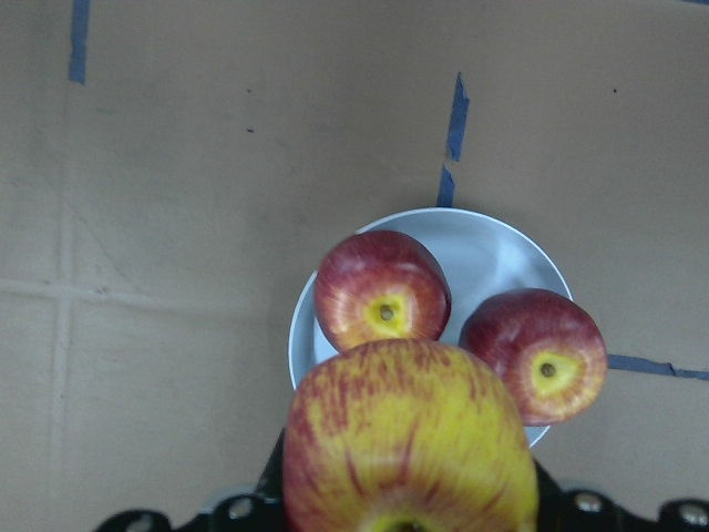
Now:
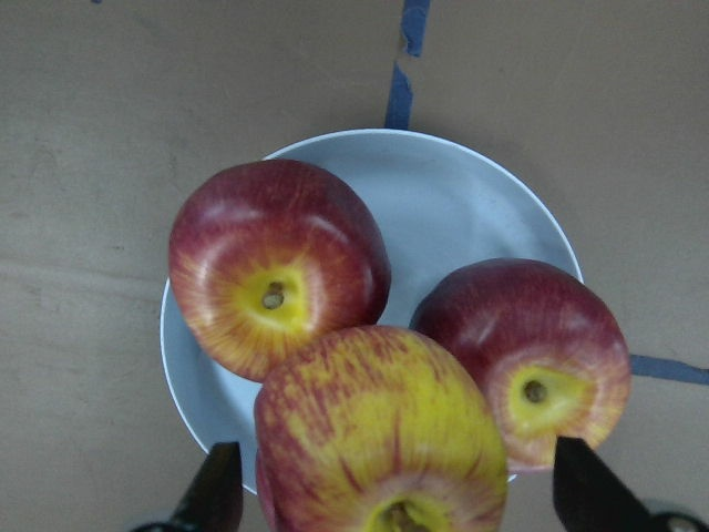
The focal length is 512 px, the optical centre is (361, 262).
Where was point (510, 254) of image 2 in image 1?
[524, 285]
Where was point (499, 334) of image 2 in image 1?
[524, 332]
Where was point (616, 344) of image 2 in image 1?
[596, 337]
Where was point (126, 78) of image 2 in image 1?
[267, 178]
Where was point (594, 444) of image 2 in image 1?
[586, 403]
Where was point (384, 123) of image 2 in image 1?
[436, 202]
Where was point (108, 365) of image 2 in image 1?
[241, 375]
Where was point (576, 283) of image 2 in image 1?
[569, 301]
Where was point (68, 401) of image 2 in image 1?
[209, 404]
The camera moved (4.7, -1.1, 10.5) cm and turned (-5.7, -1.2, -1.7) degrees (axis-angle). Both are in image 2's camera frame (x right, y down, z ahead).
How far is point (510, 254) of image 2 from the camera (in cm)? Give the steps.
In image 1: (524, 285)
Lens distortion: small
Without the rotation = (524, 285) rotated by (5.7, 1.2, 1.7) degrees = (536, 239)
Disparity in x = 536 - 510 = 26 px
Pixels from centre = 536 - 361 = 175 px
Depth = (focal length × move right - pixels from centre × move ahead) / disparity = (512 × 4.7 - 175 × 10.5) / 26 = (2406.4 - 1837.5) / 26 = 568.9 / 26 = 21.9 cm
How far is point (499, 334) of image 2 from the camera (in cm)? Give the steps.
In image 1: (524, 332)
Lens distortion: small
Without the rotation = (524, 332) rotated by (5.7, 1.2, 1.7) degrees = (533, 286)
Disparity in y = 286 - 334 = -48 px
Pixels from centre = 286 - 262 = 24 px
Depth = (focal length × move down - pixels from centre × move ahead) / disparity = (512 × (-1.1) - 24 × 10.5) / (-48) = (-563.2 - 252) / (-48) = -815.2 / (-48) = 17.0 cm
